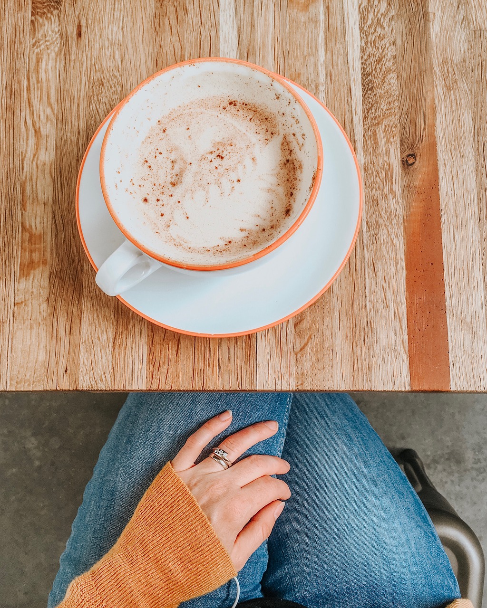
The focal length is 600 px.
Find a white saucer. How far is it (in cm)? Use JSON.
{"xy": [249, 285], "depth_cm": 31.7}
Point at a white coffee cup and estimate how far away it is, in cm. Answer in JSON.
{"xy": [134, 138], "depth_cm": 30.6}
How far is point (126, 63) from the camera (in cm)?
35.7
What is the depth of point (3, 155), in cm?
35.1
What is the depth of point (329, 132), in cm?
32.4
